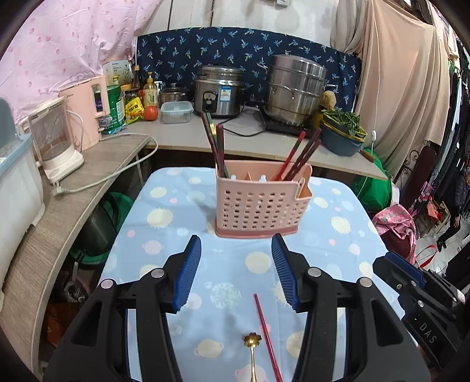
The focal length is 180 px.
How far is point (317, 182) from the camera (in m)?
0.56
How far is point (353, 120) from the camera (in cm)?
60.4
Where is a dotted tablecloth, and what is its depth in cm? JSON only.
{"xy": [164, 217], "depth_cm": 38.8}
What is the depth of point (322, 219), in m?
0.43
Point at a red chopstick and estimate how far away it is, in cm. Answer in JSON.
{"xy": [266, 332], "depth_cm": 21.7}
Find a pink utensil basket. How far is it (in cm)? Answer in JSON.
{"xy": [260, 203], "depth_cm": 31.1}
